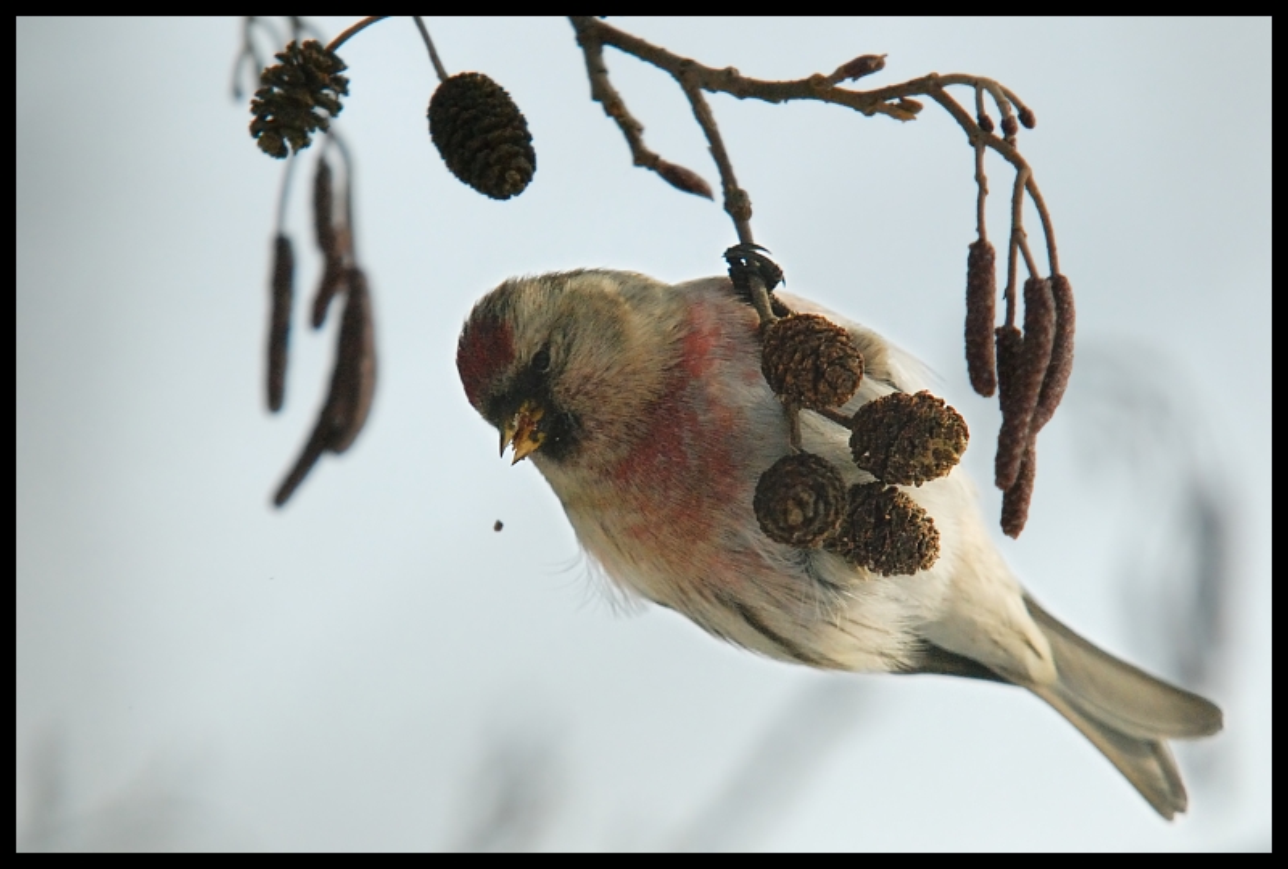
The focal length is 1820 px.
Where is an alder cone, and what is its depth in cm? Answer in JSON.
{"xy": [482, 135], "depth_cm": 21.6}
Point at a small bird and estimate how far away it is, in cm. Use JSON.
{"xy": [696, 528], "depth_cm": 27.3}
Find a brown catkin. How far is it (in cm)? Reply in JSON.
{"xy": [342, 388], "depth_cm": 23.2}
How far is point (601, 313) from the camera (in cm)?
27.7
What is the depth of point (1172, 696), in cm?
32.6
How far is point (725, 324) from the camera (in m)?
0.270
